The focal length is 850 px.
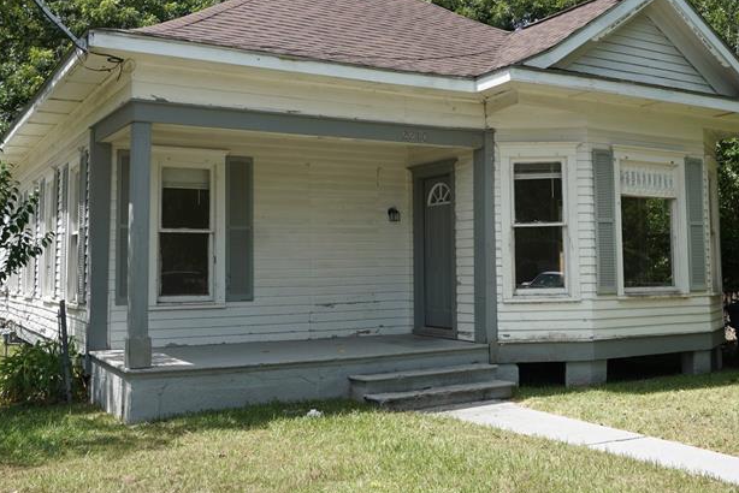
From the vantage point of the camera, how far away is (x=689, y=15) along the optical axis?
33.7 feet

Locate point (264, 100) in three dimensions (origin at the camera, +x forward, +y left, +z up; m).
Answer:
(8.59, 1.06, 1.48)

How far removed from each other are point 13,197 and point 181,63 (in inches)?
92.1

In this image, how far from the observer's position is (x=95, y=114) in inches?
382

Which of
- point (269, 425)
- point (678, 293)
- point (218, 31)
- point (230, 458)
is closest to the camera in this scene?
point (230, 458)

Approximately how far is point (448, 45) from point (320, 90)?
2.49 m

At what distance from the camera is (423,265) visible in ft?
37.1

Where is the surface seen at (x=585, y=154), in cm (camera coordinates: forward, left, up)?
(973, -252, 107)

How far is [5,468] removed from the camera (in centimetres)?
615

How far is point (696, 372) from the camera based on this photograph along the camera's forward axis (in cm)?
1073

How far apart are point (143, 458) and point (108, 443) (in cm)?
72

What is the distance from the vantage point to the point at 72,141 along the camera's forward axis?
1116 centimetres

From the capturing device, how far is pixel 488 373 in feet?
30.8

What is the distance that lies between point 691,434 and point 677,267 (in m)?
3.91

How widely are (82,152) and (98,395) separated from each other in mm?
3239

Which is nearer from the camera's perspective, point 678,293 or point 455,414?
point 455,414

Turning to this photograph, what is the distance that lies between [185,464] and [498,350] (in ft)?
14.8

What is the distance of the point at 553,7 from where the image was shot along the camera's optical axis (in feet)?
63.3

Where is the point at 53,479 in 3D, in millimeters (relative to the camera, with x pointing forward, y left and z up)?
(5800, 2080, -1532)

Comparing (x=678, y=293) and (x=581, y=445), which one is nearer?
(x=581, y=445)

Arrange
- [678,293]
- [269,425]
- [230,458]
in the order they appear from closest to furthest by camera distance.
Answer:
1. [230,458]
2. [269,425]
3. [678,293]

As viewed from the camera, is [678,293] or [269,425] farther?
[678,293]

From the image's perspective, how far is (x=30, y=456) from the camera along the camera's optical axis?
6492 mm
